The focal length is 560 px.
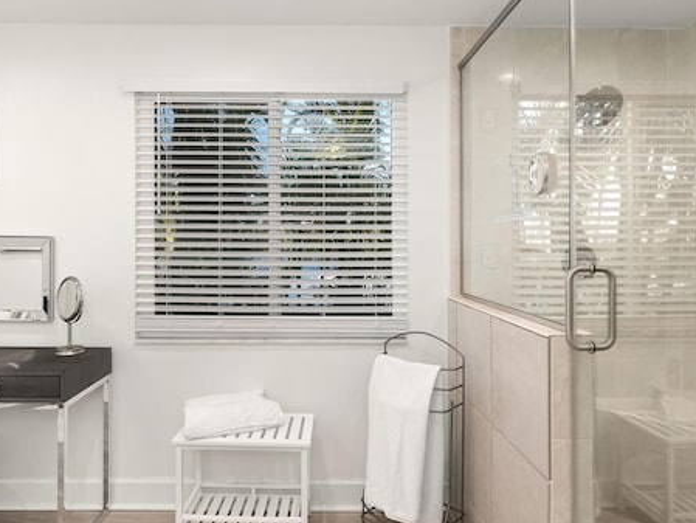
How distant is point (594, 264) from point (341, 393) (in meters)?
1.58

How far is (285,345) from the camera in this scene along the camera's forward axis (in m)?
2.80

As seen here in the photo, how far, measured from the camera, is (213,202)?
2.79 meters

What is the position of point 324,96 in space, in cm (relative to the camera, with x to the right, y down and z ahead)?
(-12, -82, 281)

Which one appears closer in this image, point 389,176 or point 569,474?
point 569,474

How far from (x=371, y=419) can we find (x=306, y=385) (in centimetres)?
49

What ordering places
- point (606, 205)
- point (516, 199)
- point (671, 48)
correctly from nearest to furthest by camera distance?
1. point (671, 48)
2. point (606, 205)
3. point (516, 199)

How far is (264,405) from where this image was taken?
8.33 feet

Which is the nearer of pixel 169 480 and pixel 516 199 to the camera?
pixel 516 199

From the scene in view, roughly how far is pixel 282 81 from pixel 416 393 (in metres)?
1.63

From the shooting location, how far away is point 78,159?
2785 mm

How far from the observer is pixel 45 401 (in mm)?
2207

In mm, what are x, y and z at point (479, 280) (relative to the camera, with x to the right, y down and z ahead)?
(591, 85, 2522)

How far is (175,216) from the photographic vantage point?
278cm

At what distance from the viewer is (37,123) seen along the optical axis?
278 centimetres

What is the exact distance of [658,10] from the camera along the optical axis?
4.33 ft

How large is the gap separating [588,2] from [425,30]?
51.8 inches

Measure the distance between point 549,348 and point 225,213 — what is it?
1731mm

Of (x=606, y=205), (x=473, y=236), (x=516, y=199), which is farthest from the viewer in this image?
(x=473, y=236)

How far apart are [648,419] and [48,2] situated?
2867mm

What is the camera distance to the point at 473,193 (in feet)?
8.63

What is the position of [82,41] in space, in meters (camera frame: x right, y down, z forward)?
(-1.32, -1.10, 2.79)

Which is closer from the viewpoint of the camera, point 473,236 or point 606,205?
point 606,205
